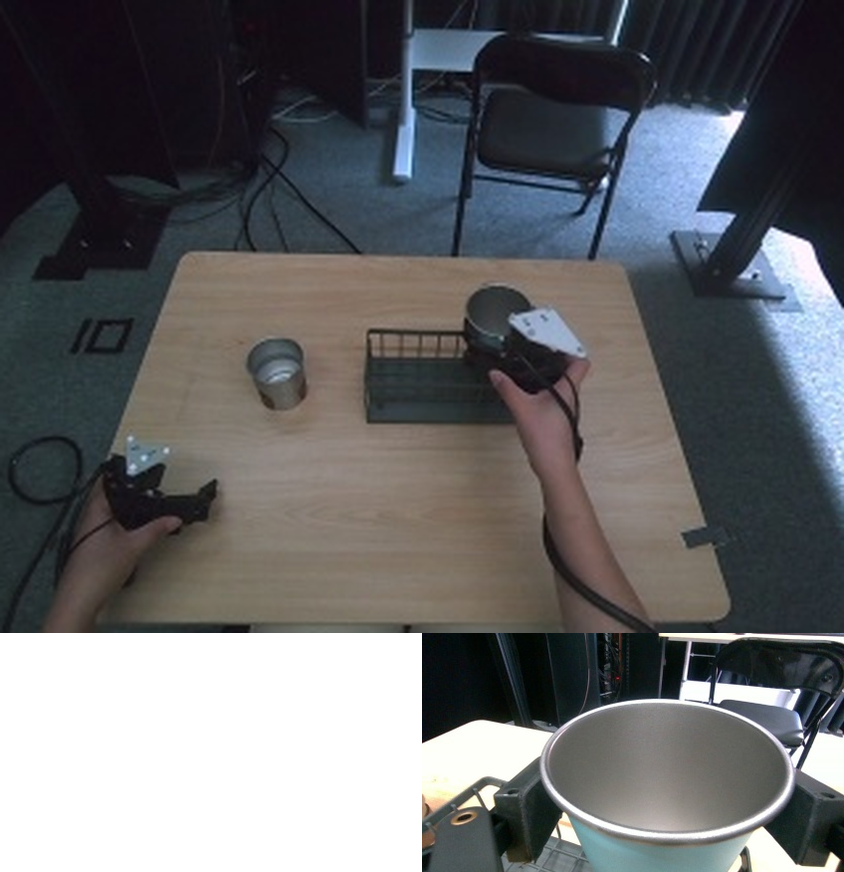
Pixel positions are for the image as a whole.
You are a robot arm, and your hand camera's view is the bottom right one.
Query: Estimate the camera's range to the rack at 476,786. No need to be exact.
Result: 19 centimeters
Query: Estimate the camera's range to the point at 479,685. No need to be exact.
Result: 124 centimeters
Query: Estimate the camera's range to the point at 575,706. No need to be exact.
Result: 146 centimeters
Query: Estimate the camera's range to the point at 618,697. No need to be exact.
Result: 197 centimeters
Query: Estimate the camera's range to the point at 788,683. No need to be exact.
Result: 74 centimeters
Query: Estimate the camera's range to the point at 494,768. No need to be exact.
Result: 38 centimeters
Query: the depth at the point at 548,658? No need to be exact.
Result: 123 centimeters
Query: At what distance from the camera does the point at 501,733 appear? No need to be exact.
Result: 49 centimeters
